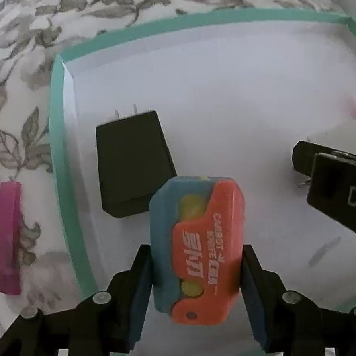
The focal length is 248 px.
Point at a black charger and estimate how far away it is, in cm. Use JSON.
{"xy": [132, 162], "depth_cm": 12.6}
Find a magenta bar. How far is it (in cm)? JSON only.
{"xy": [8, 238], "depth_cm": 13.3}
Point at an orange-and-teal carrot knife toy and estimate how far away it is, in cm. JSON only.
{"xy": [198, 250], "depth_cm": 10.9}
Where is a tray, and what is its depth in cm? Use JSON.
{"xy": [61, 154], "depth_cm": 13.3}
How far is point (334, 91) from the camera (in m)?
0.179
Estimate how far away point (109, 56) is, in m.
0.168
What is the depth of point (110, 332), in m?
0.068
